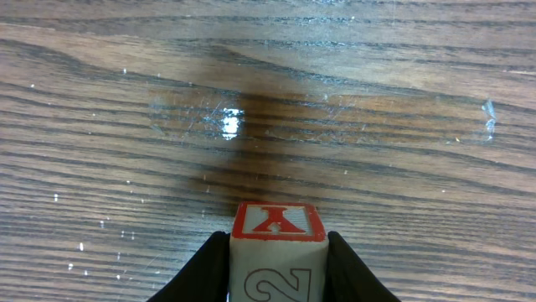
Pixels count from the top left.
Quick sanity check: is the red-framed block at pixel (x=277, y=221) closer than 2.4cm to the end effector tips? yes
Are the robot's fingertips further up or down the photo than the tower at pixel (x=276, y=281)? up
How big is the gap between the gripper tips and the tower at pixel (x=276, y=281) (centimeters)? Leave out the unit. 1.8
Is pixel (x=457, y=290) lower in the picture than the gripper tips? yes
